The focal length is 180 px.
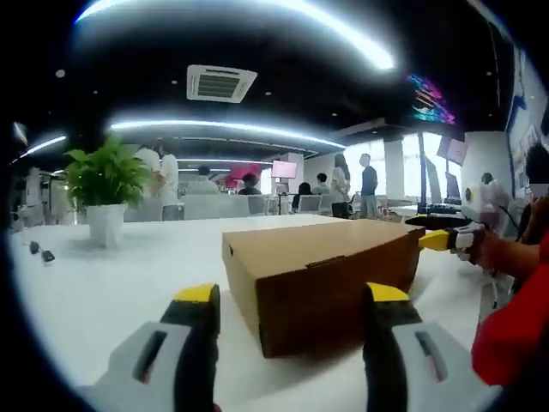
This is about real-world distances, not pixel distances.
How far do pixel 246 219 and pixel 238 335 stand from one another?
38.05 inches

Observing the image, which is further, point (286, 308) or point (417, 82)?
point (417, 82)

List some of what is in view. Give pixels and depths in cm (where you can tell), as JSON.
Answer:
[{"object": "shoe box", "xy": [330, 279], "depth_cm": 13.6}, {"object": "white table", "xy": [103, 283]}, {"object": "potted plant", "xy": [105, 194]}]

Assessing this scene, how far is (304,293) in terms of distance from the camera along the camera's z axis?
4.95 inches

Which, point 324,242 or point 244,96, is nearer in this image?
point 324,242

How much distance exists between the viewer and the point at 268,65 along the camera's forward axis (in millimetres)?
1930

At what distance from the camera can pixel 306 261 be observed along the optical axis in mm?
135

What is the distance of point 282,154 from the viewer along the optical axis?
5.414 metres

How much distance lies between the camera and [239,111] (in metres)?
3.117

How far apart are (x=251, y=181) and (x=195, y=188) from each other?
3.075 feet

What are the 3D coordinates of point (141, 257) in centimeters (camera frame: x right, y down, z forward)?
(-37.0, 12.2, 33.3)

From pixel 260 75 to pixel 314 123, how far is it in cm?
213.9

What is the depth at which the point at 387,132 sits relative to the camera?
404.2 centimetres

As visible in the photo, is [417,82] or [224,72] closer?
[417,82]

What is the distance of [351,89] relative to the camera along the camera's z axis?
8.370 ft

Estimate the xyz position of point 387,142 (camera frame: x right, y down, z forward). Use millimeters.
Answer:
(2697, -1802, 4119)

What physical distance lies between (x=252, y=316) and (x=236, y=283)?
4.9cm

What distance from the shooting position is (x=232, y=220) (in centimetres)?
103.4
